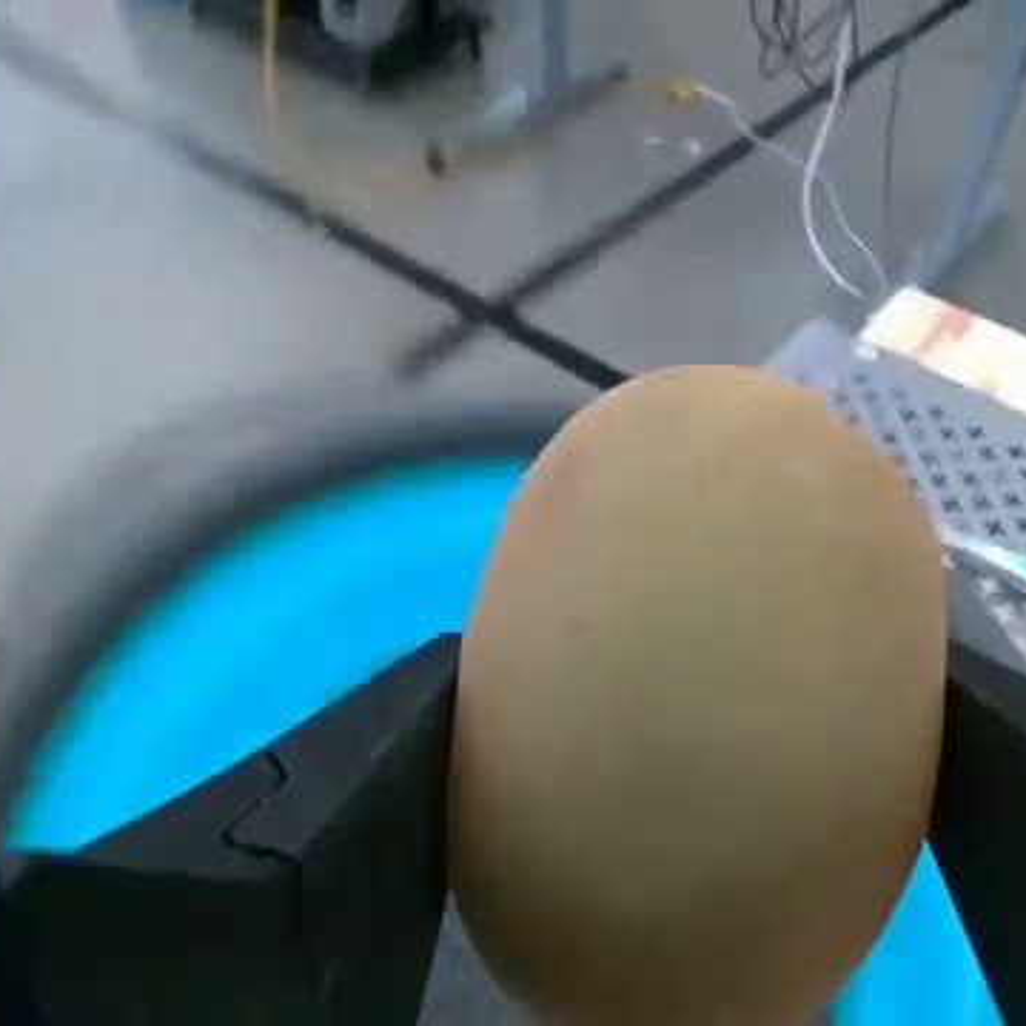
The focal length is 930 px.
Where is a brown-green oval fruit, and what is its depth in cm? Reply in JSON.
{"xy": [702, 699], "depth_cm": 8.0}
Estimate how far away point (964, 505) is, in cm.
31.1
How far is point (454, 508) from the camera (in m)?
0.22
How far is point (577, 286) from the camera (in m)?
2.07
